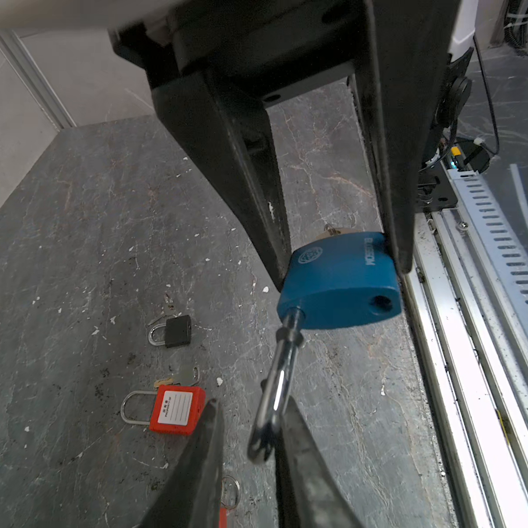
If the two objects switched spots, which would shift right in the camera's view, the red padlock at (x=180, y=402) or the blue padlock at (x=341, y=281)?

the red padlock

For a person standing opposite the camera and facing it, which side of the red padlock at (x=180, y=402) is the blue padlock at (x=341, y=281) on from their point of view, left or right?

left

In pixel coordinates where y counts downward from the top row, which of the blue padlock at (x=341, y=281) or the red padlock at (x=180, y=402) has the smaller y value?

the blue padlock

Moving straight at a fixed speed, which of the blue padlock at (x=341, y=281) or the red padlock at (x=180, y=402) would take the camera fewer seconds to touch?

the blue padlock

